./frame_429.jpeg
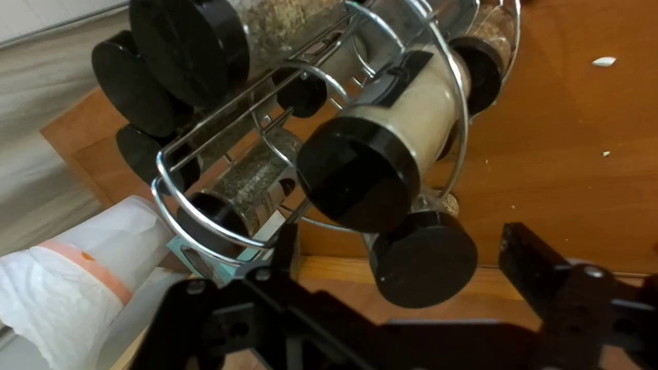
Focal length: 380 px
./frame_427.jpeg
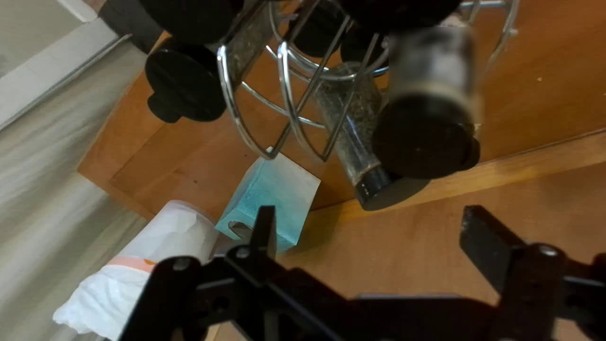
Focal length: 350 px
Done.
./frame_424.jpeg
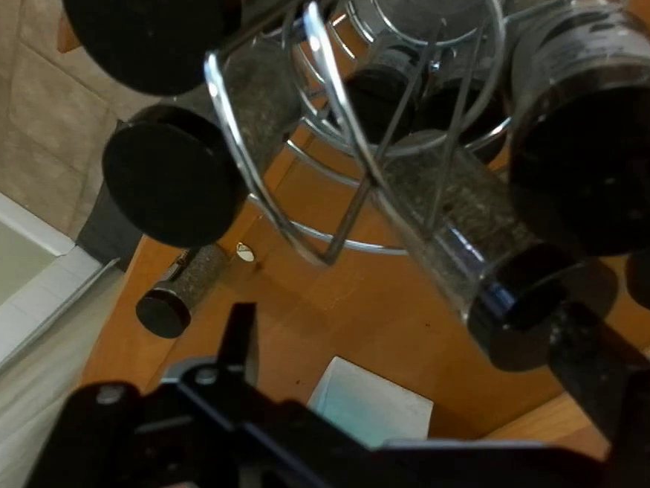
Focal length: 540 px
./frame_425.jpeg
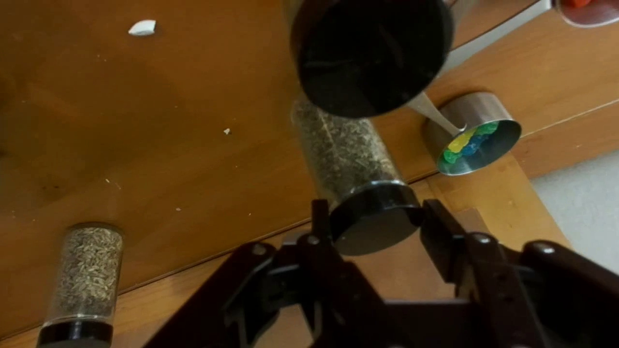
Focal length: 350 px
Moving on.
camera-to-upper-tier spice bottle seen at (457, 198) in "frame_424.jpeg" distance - 184 mm.
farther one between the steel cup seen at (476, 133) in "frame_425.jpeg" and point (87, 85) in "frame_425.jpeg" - The steel cup seen at (476, 133) in "frame_425.jpeg".
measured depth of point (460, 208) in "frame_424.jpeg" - 181 mm.
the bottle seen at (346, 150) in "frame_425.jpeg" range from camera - 168 mm.
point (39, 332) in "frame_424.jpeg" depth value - 1544 mm.
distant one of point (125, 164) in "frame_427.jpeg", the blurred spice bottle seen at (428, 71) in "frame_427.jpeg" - Point (125, 164) in "frame_427.jpeg".
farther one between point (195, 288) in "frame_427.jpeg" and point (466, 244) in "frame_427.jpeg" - Point (466, 244) in "frame_427.jpeg".
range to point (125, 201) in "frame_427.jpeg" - 1004 mm.
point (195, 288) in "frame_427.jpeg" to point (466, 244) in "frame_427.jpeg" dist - 118 mm.
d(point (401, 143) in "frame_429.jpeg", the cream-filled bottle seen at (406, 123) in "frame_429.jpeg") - 10 mm.
